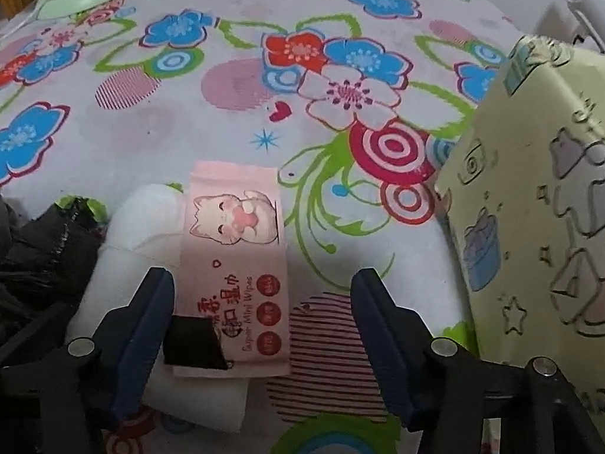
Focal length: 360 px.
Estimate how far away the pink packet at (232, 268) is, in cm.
13.0
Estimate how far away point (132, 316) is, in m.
0.088
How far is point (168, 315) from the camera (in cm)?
10.8
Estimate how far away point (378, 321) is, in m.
0.084
